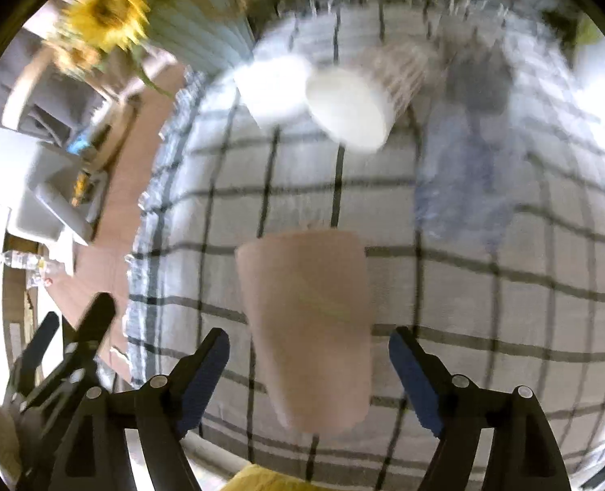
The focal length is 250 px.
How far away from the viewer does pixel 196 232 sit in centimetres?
22.3

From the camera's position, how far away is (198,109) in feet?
0.89

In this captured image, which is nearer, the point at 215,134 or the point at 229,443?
the point at 229,443

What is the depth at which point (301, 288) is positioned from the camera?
0.11 meters

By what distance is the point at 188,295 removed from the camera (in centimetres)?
21.3

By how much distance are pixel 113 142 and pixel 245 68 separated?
0.37 meters

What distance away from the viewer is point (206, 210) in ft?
0.73

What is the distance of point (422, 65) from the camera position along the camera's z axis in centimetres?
14.3

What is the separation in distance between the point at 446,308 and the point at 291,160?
165 mm

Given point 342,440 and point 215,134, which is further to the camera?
point 215,134

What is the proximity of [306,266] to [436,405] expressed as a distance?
76 mm

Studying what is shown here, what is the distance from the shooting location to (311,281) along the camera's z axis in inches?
4.27

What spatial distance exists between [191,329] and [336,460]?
17.2 cm

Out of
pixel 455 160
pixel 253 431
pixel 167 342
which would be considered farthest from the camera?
pixel 167 342

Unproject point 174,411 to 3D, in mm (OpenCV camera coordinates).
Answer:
(-42, 53, 60)

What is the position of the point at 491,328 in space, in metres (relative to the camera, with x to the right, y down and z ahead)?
(0.128, 0.053, 0.125)

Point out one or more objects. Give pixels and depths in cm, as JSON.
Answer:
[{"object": "tan paper cup", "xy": [309, 326], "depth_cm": 10.7}]

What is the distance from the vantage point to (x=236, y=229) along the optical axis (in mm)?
207
